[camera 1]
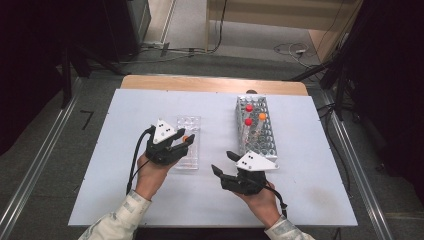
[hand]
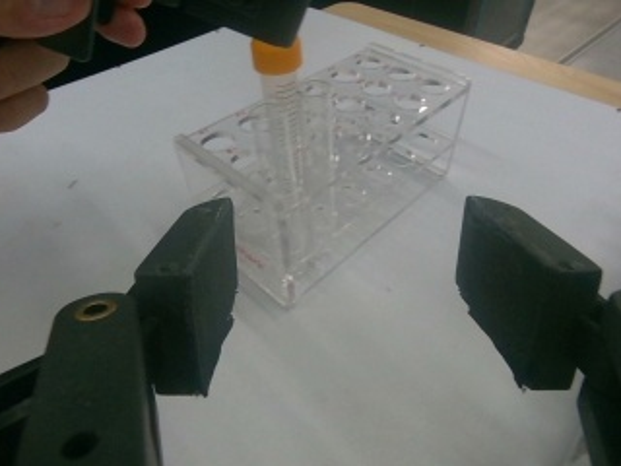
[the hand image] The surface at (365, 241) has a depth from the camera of 0.26 meters.
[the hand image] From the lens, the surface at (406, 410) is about 0.19 meters away.
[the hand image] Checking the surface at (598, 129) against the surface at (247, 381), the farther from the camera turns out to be the surface at (598, 129).
